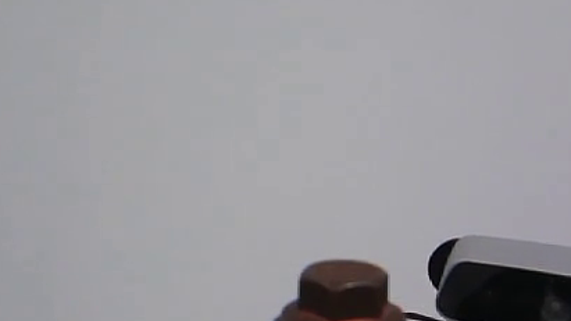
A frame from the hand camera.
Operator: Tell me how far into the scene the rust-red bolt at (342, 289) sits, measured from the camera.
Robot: That's 10.4cm.
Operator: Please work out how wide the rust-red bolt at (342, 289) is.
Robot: roughly 1.4cm
